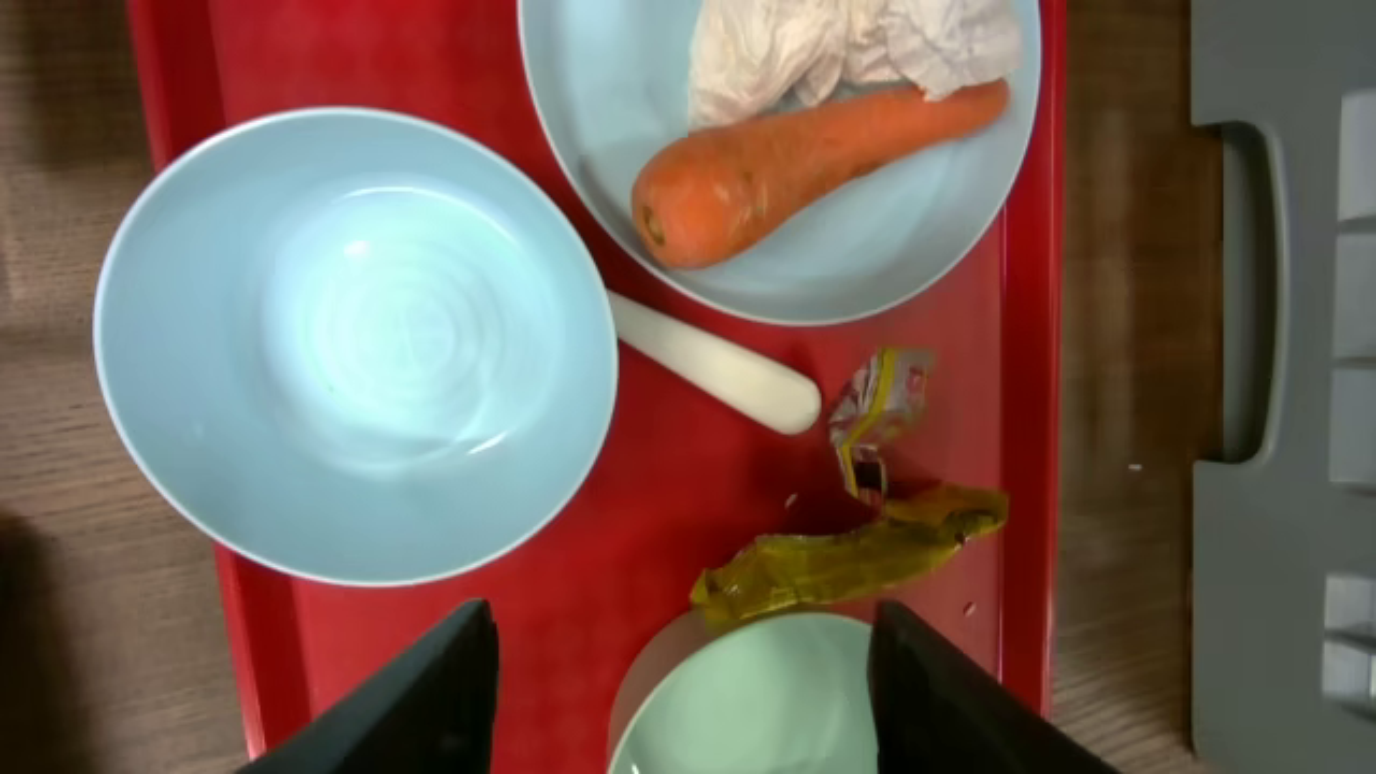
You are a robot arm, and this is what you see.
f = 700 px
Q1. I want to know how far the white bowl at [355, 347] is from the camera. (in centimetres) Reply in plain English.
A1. Looking through the camera, the white bowl at [355, 347] is about 21.0 centimetres away.

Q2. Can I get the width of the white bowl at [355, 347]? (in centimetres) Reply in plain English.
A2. For the white bowl at [355, 347], the width is 11.8 centimetres.

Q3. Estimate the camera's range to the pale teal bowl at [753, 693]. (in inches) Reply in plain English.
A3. Measured from the camera, the pale teal bowl at [753, 693] is 10.7 inches away.

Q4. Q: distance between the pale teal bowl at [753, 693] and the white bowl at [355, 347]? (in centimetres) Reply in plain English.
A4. Measured point to point, the pale teal bowl at [753, 693] and the white bowl at [355, 347] are 19.2 centimetres apart.

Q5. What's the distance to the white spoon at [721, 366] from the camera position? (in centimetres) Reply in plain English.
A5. The white spoon at [721, 366] is at a depth of 24.2 centimetres.

